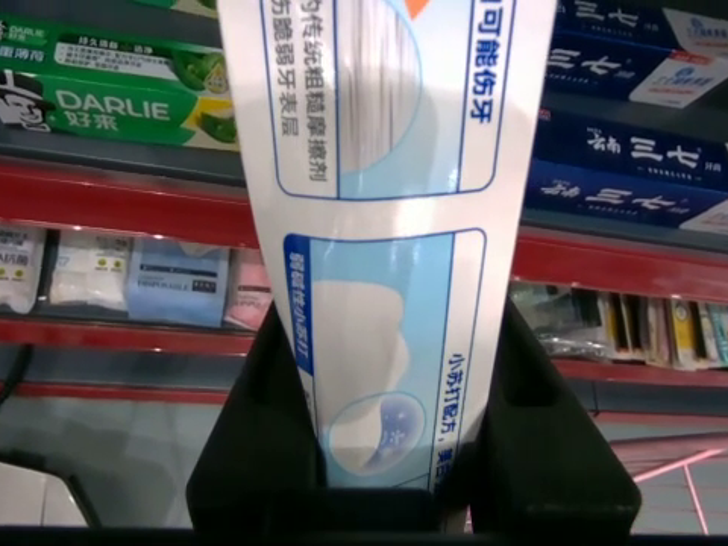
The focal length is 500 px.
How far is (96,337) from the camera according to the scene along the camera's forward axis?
643mm

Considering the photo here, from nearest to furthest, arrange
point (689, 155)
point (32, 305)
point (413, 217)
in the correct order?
point (413, 217) < point (689, 155) < point (32, 305)

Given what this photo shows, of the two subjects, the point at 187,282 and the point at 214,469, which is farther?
the point at 187,282

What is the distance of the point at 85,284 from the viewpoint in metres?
0.618

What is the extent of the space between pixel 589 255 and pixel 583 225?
0.023 meters

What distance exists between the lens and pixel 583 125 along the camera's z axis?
305mm

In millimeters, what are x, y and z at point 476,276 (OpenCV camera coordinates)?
(15, 1, 68)

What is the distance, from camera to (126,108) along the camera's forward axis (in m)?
0.253

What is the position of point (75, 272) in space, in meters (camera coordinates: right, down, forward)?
(-0.372, 0.000, 0.617)

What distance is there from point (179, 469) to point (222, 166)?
922mm

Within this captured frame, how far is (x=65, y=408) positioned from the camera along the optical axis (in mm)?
983

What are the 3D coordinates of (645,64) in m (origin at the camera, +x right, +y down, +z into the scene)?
(0.210, -0.156, 0.381)

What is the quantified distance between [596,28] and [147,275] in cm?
54.3

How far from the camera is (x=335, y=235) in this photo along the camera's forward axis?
0.205ft

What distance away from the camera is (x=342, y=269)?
0.210ft

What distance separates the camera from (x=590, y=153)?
30.1 cm

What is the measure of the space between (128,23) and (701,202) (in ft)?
1.283

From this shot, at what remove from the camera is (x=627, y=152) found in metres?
0.309

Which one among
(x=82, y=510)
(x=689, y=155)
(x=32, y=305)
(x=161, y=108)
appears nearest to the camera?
(x=161, y=108)

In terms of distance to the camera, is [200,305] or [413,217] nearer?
[413,217]

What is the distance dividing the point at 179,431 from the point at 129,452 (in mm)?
105

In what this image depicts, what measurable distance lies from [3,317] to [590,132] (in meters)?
0.672

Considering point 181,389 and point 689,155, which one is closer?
point 689,155
